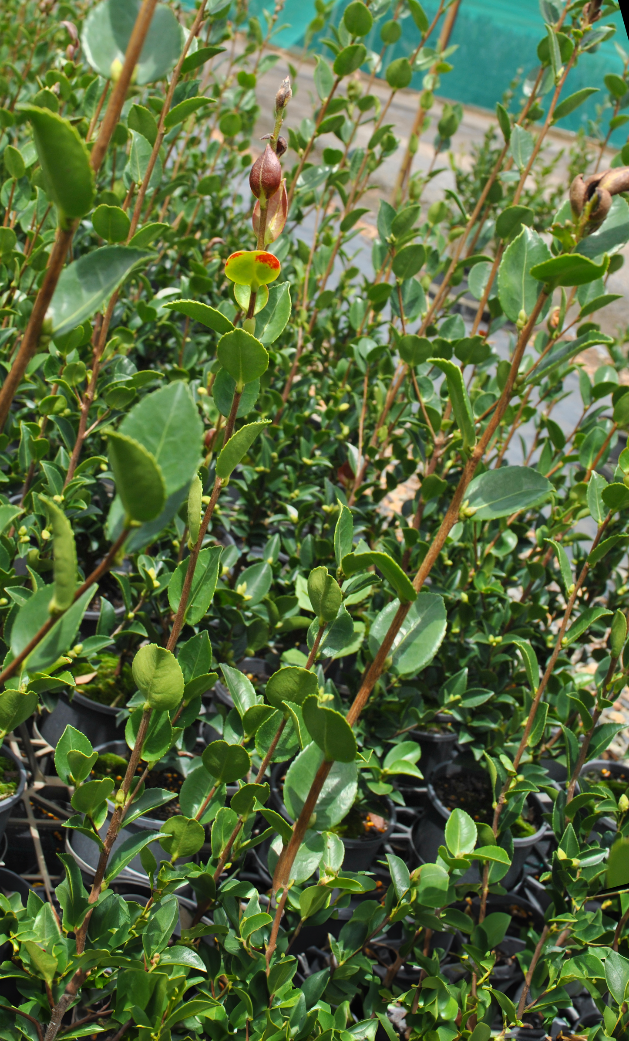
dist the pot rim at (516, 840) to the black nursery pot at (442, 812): 8.5cm.
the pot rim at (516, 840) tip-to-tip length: 13.6cm.
